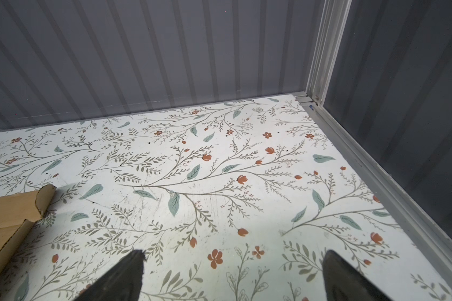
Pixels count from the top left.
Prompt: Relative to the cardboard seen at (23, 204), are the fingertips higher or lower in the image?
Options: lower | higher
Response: lower

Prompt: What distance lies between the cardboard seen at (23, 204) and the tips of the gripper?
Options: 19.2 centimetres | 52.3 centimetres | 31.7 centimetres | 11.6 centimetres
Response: 31.7 centimetres

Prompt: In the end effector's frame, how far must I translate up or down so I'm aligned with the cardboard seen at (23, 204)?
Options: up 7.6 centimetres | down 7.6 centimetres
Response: down 7.6 centimetres

